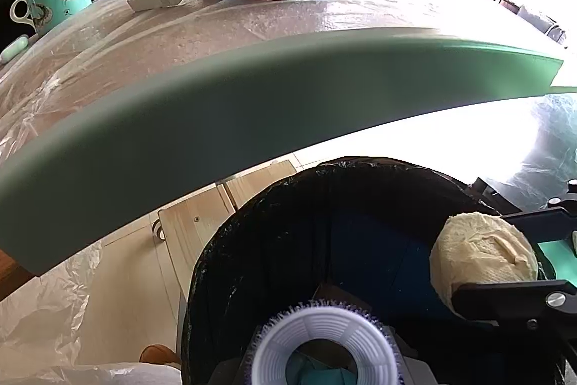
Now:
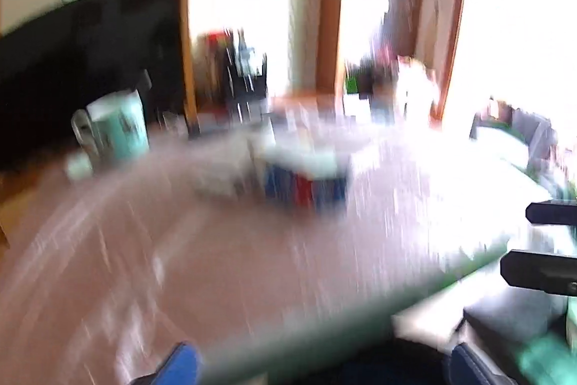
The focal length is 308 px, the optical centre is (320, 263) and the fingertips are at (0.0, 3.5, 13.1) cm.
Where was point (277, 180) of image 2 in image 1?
out of view
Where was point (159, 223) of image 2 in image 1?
[77, 49]
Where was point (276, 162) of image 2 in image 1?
out of view
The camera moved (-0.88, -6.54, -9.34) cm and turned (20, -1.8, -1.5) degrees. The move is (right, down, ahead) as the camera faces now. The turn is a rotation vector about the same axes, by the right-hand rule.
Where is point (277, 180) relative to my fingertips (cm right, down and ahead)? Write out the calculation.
Match in image 1: out of view, so can't triangulate
Estimated depth: about 28.3 cm
Right of the camera: about -4.1 cm
Down from the camera: about -7.9 cm
From the fingertips = (right, down, depth) - fingertips = (-4.1, -7.9, 28.3) - (0.0, 3.5, 13.1) = (-4.1, -11.4, 15.2) cm
Between the fingers? no
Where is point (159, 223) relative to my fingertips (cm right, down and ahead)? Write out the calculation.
Match in image 1: (77, 49)
Lens distortion: too large to triangulate
Estimated depth: about 26.6 cm
Right of the camera: about -15.6 cm
Down from the camera: about -3.9 cm
From the fingertips = (right, down, depth) - fingertips = (-15.6, -3.9, 26.6) - (0.0, 3.5, 13.1) = (-15.6, -7.4, 13.5) cm
Between the fingers? no
